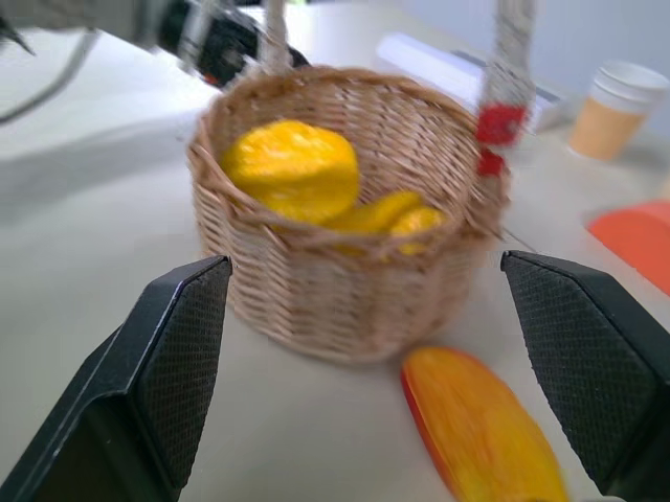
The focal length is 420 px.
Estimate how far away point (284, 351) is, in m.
0.24
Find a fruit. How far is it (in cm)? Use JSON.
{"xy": [296, 166], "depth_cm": 24.8}
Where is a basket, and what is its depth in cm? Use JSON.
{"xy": [331, 303], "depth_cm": 20.0}
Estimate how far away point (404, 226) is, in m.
0.27
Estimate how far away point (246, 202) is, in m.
0.19
